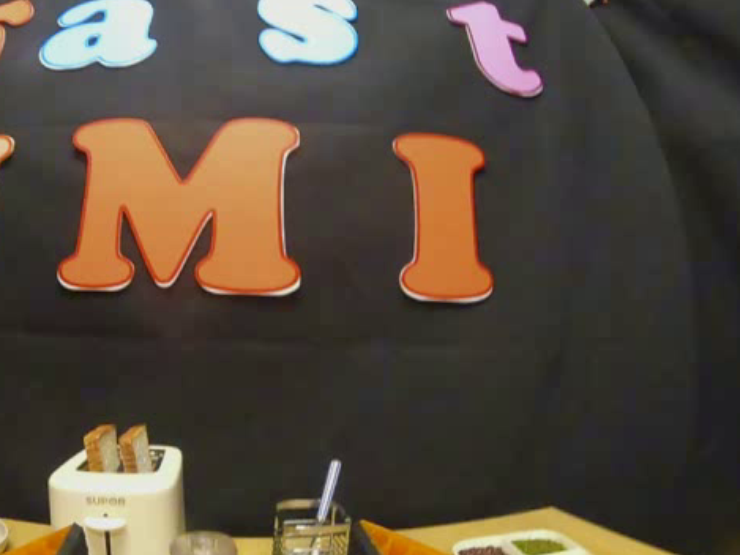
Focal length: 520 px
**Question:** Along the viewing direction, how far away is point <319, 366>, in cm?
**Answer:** about 67.7 centimeters

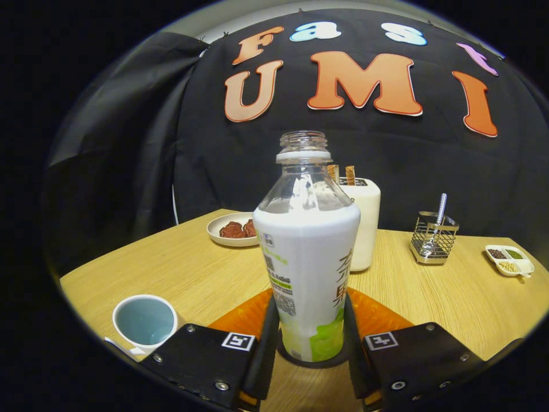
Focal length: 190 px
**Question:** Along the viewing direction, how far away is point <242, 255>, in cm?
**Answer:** about 38.8 centimeters

